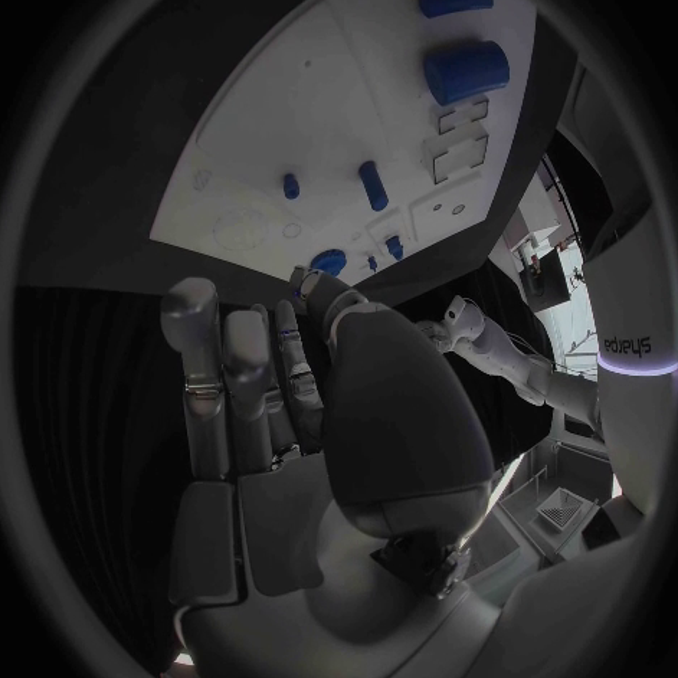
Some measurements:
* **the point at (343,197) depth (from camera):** 183 mm.
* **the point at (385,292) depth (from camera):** 604 mm.
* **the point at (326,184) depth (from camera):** 159 mm.
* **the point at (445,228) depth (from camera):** 306 mm.
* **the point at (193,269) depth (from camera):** 209 mm.
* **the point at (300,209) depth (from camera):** 180 mm.
